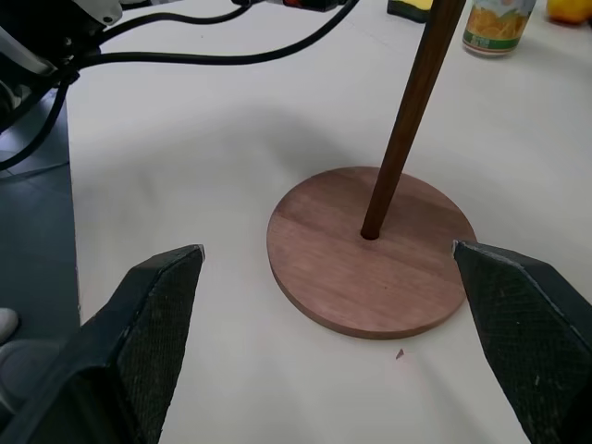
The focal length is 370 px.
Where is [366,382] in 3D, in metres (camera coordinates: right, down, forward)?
(0.040, 0.085, 0.191)

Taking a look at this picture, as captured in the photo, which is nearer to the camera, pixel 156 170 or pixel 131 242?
pixel 131 242

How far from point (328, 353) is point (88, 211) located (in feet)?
0.699

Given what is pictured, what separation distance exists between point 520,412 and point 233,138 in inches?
12.10

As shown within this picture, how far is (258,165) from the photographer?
0.312 m

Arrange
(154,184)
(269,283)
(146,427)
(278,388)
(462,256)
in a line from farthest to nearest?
(154,184)
(269,283)
(278,388)
(462,256)
(146,427)

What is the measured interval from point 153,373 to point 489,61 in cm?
51.0

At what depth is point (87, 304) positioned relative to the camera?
0.746ft

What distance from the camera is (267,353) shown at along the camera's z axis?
20.3cm

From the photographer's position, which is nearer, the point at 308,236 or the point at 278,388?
the point at 278,388

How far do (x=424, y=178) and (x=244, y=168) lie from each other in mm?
148

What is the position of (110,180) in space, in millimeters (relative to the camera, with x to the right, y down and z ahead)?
(-152, -34, 306)

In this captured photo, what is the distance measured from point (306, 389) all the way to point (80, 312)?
0.146 metres

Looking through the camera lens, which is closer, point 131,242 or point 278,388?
point 278,388

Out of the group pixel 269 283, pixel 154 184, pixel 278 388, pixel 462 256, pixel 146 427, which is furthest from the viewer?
pixel 154 184

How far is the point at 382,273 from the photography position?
0.741 feet

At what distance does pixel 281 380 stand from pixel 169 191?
6.89 inches

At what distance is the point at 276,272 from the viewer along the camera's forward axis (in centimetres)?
22.9

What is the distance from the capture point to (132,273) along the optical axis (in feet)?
0.250

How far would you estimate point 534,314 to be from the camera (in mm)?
69

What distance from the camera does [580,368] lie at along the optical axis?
2.30 inches

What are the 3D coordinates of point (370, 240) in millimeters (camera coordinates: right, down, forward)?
(53, 13, 242)

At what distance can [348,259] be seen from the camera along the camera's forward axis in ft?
0.764
